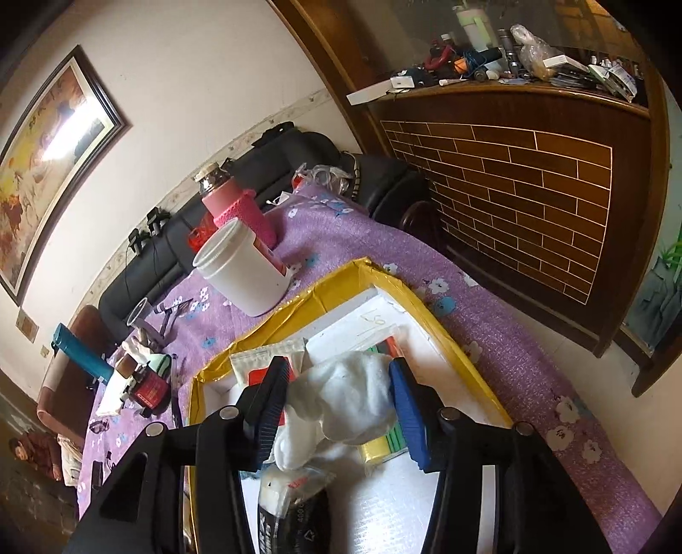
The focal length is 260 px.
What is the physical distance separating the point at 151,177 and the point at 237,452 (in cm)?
177.2

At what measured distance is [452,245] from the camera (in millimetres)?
1114

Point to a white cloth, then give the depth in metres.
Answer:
(341, 401), 0.108 metres

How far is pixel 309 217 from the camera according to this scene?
398mm

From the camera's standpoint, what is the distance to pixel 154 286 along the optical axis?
1.290m

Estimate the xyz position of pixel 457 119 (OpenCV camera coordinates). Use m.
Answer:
(0.350, -0.507, 0.574)

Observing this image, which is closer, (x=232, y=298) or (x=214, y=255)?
(x=214, y=255)

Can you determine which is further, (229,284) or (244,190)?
(244,190)

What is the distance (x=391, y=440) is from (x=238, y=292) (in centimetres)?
24.0

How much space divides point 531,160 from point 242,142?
1.501 m

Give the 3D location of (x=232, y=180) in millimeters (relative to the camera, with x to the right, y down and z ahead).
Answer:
(-172, -189, 380)

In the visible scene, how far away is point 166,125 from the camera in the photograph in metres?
1.082

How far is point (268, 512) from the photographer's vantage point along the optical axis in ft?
0.374

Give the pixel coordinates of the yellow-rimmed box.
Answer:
[430, 310]

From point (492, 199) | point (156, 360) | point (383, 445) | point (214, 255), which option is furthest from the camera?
point (492, 199)

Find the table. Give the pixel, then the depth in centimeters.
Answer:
(332, 229), 35.1 centimeters

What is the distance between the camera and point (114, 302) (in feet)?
4.142

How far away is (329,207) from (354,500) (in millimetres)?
372

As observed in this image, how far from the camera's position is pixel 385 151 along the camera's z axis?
1.218 m

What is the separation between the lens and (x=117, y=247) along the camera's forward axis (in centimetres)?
128.6
